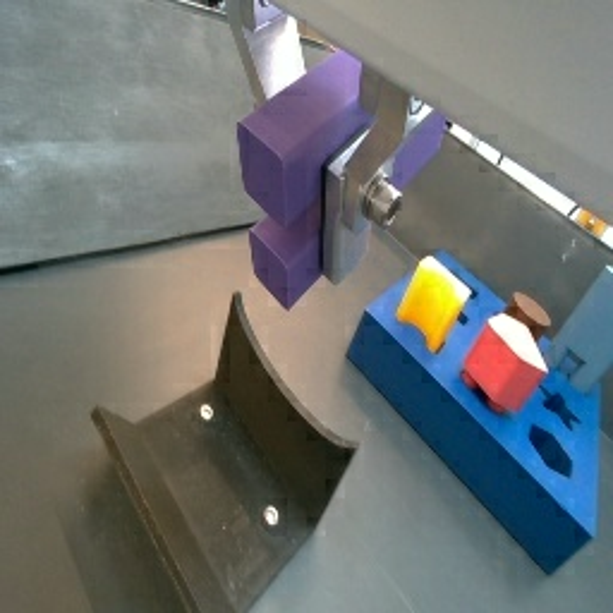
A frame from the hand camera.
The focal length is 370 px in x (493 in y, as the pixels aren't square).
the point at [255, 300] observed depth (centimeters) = 40.3
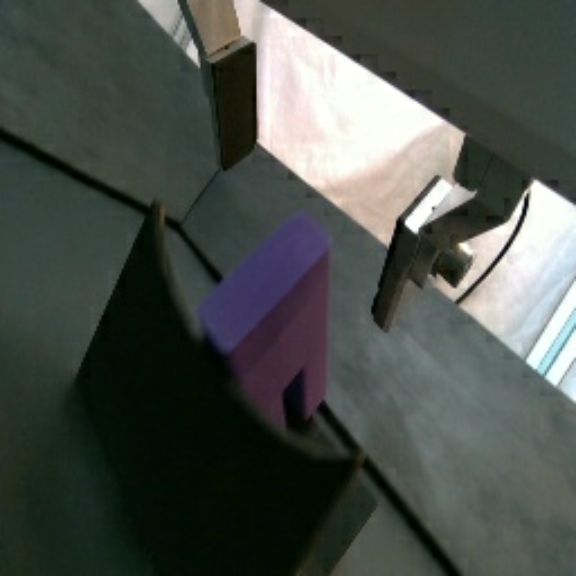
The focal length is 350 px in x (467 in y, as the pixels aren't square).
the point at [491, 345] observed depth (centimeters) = 38.6
